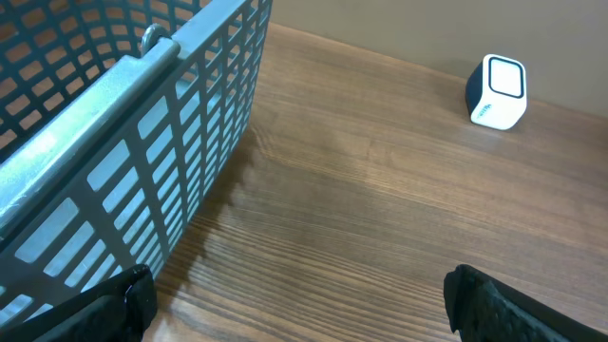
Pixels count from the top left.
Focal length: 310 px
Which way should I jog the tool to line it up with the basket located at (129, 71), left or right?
Left.
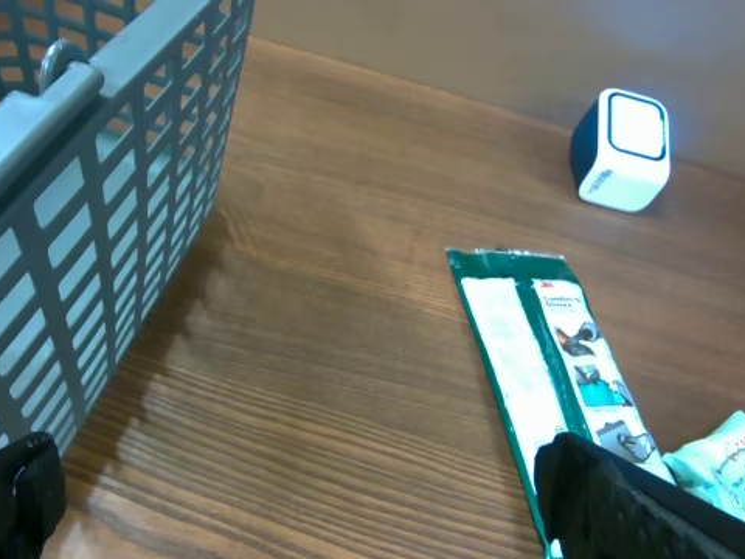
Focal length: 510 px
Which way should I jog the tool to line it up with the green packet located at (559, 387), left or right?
Right.
